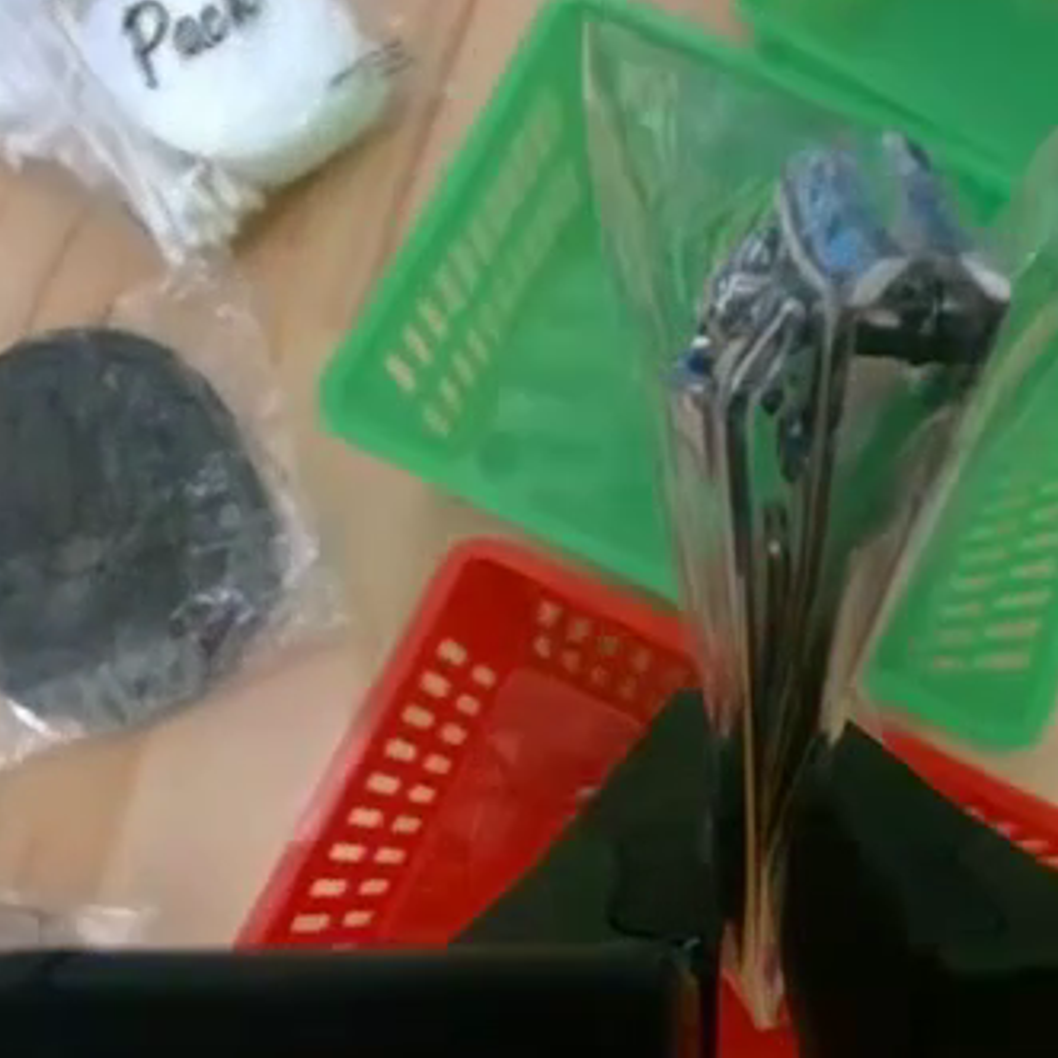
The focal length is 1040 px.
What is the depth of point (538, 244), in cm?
25.6
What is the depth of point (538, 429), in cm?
25.7
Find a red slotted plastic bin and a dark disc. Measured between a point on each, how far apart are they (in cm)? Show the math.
Red slotted plastic bin: at (535, 672), depth: about 24.3 cm
Dark disc: at (100, 525), depth: about 23.5 cm
Offset across the image: about 10.4 cm
Depth offset = 24.3 - 23.5 = 0.8 cm
Distance = sqrt(offset across the image^2 + depth offset^2) = sqrt(10.4^2 + 0.8^2) = 10.4 cm
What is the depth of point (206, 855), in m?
0.230
